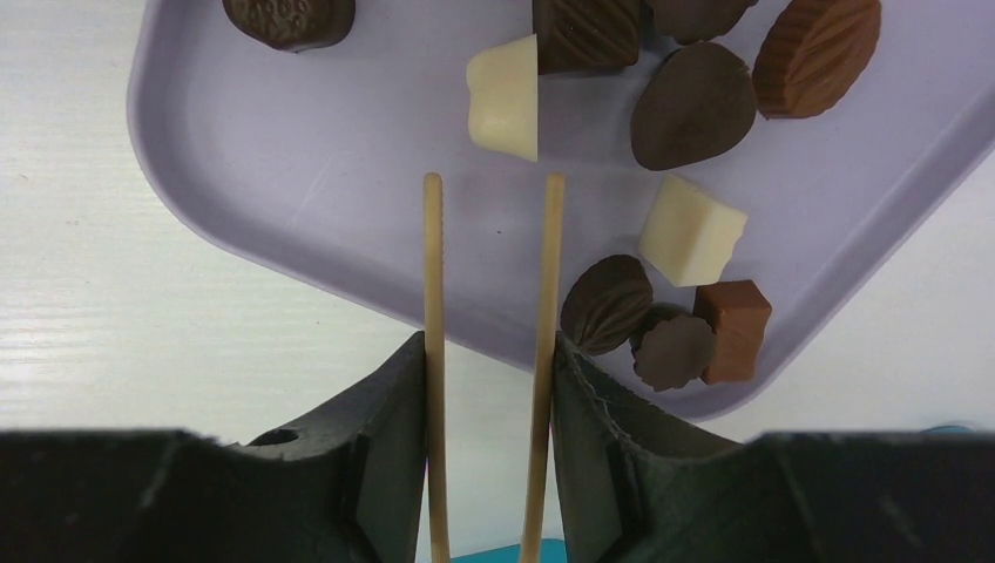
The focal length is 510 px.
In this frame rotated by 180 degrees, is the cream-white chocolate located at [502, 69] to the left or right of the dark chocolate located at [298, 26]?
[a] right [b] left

b

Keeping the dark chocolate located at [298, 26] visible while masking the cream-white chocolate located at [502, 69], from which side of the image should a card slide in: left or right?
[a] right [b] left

a

